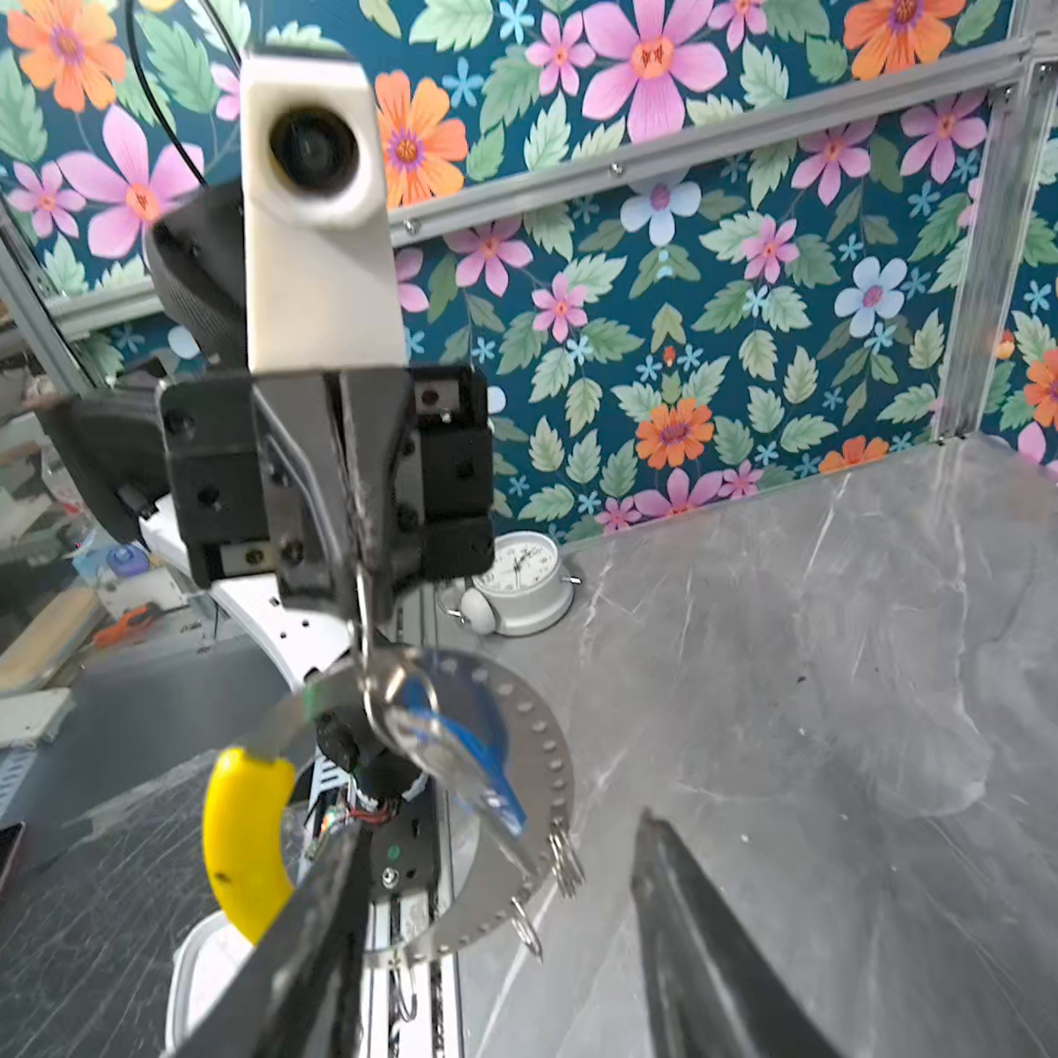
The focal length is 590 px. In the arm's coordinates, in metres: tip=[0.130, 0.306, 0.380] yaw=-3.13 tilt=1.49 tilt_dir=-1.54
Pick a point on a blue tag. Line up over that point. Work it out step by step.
Blue tag: at (469, 745)
Where the gripper would land: below the picture
Offset right in the picture ~ -0.005 m
Offset up in the picture ~ 0.020 m
Picture right, in the arm's axes = (cos(yaw), sin(yaw)) = (cos(-3.13), sin(-3.13)) = (-1.000, -0.012)
Picture up, in the arm's axes = (-sin(yaw), cos(yaw)) = (0.012, -1.000)
Move = offset right * picture right + offset up * picture up = -0.005 * (-1.000, -0.012) + 0.020 * (0.012, -1.000) = (0.005, -0.020) m
Goal = tip + move = (0.130, 0.306) + (0.005, -0.020) = (0.135, 0.286) m
Distance to move = sqrt(0.005**2 + (-0.020)**2) = 0.021 m
Lined up already (within 0.02 m)? 0.021 >= 0.02, so no
